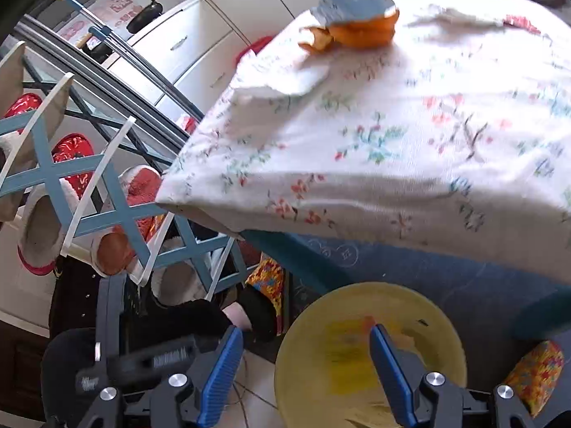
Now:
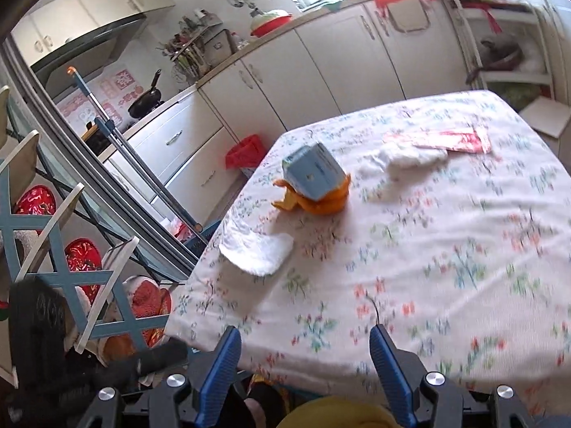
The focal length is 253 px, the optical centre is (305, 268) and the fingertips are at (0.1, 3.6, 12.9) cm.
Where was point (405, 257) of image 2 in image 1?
[480, 80]
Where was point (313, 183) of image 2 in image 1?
[356, 4]
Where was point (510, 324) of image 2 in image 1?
out of view
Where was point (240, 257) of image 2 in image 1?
[259, 86]
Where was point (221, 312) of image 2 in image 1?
[228, 151]
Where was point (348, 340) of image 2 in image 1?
[427, 148]
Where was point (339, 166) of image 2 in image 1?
out of view
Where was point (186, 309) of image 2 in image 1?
[183, 166]
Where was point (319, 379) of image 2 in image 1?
[384, 208]
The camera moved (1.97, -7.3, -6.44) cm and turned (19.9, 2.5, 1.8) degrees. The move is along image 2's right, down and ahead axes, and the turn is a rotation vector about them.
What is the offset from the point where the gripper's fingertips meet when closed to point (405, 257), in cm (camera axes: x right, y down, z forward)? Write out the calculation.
In image 1: (480, 80)
Lens distortion: too large to triangulate
Depth by eye: about 20.0 cm
Right of the camera: about 8.4 cm
Down from the camera: about -0.9 cm
From the fingertips = (right, down, depth) - fingertips = (8.4, -0.9, 20.0) - (0.1, 3.6, 12.9) = (8.3, -4.5, 7.1) cm
Between the fingers? no
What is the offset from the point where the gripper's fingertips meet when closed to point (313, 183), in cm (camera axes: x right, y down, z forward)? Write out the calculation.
In image 1: (356, 4)
Lens distortion: too large to triangulate
Depth by eye: about 23.4 cm
Right of the camera: about 0.8 cm
Down from the camera: about -8.1 cm
From the fingertips = (right, down, depth) - fingertips = (0.8, -8.1, 23.4) - (0.1, 3.6, 12.9) = (0.7, -11.7, 10.5) cm
Between the fingers? no
